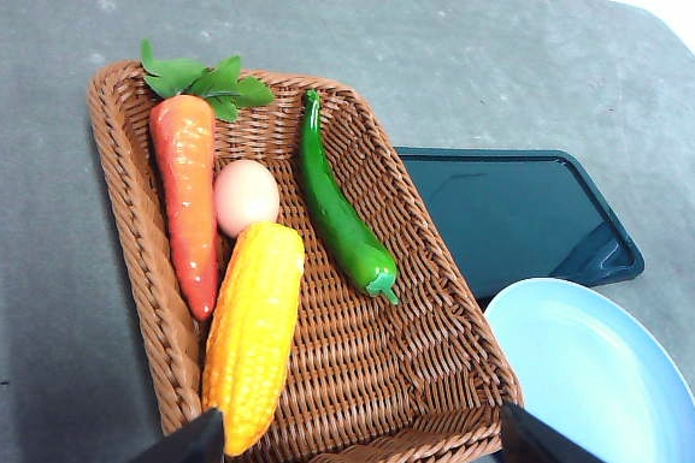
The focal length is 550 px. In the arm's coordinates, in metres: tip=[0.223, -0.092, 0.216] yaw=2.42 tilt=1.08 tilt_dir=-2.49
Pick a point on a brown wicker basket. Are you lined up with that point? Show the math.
Brown wicker basket: pixel (367, 396)
Spot straight below the gripper: below the picture
Error right in the picture ≈ 0.068 m
Error up in the picture ≈ 0.115 m
Picture right, in the arm's axes = (cos(yaw), sin(yaw)) = (cos(2.42), sin(2.42)) = (-0.751, 0.661)
Picture up, in the arm's axes = (-sin(yaw), cos(yaw)) = (-0.661, -0.751)
Move = error right × picture right + error up × picture up = 0.068 × (-0.751, 0.661) + 0.115 × (-0.661, -0.751) = (-0.127, -0.041) m
New position = tip + move = (0.223, -0.092) + (-0.127, -0.041) = (0.096, -0.133) m
Length of the move = √((-0.127)² + (-0.041)²) = 0.133 m
Lined up (within 0.02 m)? 0.133 ≥ 0.02, so no
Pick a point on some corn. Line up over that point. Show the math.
Corn: pixel (255, 333)
Spot straight below the gripper: below the picture
Error right in the picture ≈ -0.013 m
Error up in the picture ≈ 0.112 m
Picture right, in the arm's axes = (cos(yaw), sin(yaw)) = (cos(2.42), sin(2.42)) = (-0.751, 0.661)
Picture up, in the arm's axes = (-sin(yaw), cos(yaw)) = (-0.661, -0.751)
Move = error right × picture right + error up × picture up = -0.013 × (-0.751, 0.661) + 0.112 × (-0.661, -0.751) = (-0.064, -0.093) m
New position = tip + move = (0.223, -0.092) + (-0.064, -0.093) = (0.159, -0.185) m
Length of the move = √((-0.064)² + (-0.093)²) = 0.113 m
Lined up before the move (within 0.02 m)? 0.113 ≥ 0.02, so no
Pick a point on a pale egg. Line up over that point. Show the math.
Pale egg: pixel (246, 197)
Spot straight below the gripper: below the picture
Error right in the picture ≈ -0.032 m
Error up in the picture ≈ 0.213 m
Picture right, in the arm's axes = (cos(yaw), sin(yaw)) = (cos(2.42), sin(2.42)) = (-0.751, 0.661)
Picture up, in the arm's axes = (-sin(yaw), cos(yaw)) = (-0.661, -0.751)
Move = error right × picture right + error up × picture up = -0.032 × (-0.751, 0.661) + 0.213 × (-0.661, -0.751) = (-0.117, -0.181) m
New position = tip + move = (0.223, -0.092) + (-0.117, -0.181) = (0.106, -0.273) m
Length of the move = √((-0.117)² + (-0.181)²) = 0.216 m
Lined up before the move (within 0.02 m)? 0.216 ≥ 0.02, so no
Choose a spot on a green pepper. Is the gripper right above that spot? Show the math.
Green pepper: pixel (342, 221)
Spot straight below the gripper: below the picture
Error right in the picture ≈ 0.037 m
Error up in the picture ≈ 0.229 m
Picture right, in the arm's axes = (cos(yaw), sin(yaw)) = (cos(2.42), sin(2.42)) = (-0.751, 0.661)
Picture up, in the arm's axes = (-sin(yaw), cos(yaw)) = (-0.661, -0.751)
Move = error right × picture right + error up × picture up = 0.037 × (-0.751, 0.661) + 0.229 × (-0.661, -0.751) = (-0.179, -0.148) m
New position = tip + move = (0.223, -0.092) + (-0.179, -0.148) = (0.044, -0.240) m
Length of the move = √((-0.179)² + (-0.148)²) = 0.232 m
Lined up (within 0.02 m)? 0.232 ≥ 0.02, so no
